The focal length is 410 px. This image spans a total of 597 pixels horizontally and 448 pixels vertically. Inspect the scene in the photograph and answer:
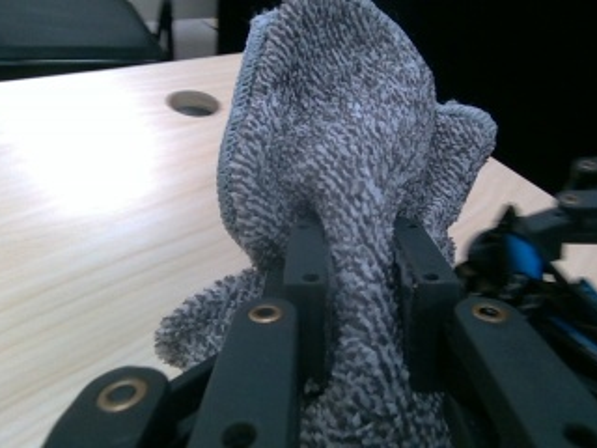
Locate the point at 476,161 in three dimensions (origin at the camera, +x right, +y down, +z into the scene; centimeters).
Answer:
(6.4, -2.2, 14.3)

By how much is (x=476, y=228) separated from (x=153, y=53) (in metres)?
0.913

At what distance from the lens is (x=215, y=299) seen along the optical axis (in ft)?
0.363

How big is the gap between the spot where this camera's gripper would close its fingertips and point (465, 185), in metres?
0.057

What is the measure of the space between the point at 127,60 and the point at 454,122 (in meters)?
0.995

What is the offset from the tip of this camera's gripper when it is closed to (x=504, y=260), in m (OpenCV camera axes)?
(0.051, 0.004, 0.012)

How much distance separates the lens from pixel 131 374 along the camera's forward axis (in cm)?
6.2

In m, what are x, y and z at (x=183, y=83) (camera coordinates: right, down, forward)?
(-0.117, -0.144, 0.419)

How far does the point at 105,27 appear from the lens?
0.991 m

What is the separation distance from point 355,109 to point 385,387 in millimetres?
71

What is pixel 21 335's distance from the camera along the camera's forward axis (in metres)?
0.207

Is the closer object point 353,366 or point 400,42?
point 353,366

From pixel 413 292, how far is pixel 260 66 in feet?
0.233

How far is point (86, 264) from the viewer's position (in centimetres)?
24.3

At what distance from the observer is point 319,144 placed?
10.2 cm

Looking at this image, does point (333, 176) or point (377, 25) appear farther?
point (377, 25)

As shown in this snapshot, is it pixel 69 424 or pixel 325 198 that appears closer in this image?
pixel 69 424

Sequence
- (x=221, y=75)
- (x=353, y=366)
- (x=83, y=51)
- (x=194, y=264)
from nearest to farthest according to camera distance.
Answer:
(x=353, y=366) < (x=194, y=264) < (x=221, y=75) < (x=83, y=51)

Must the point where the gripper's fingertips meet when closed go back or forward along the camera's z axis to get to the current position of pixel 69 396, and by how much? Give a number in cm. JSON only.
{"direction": "forward", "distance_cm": 7.8}

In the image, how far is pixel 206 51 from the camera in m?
1.424

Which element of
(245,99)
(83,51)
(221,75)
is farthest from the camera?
(83,51)

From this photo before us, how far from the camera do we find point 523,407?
4.9 centimetres

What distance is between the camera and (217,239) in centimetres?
27.9

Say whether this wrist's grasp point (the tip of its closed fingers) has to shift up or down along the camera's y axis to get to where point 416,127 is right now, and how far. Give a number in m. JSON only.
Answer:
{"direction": "up", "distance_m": 0.035}

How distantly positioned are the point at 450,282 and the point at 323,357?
0.092 feet

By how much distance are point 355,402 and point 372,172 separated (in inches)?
2.01

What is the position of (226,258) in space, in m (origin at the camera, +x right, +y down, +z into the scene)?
(-0.047, 0.023, 0.268)
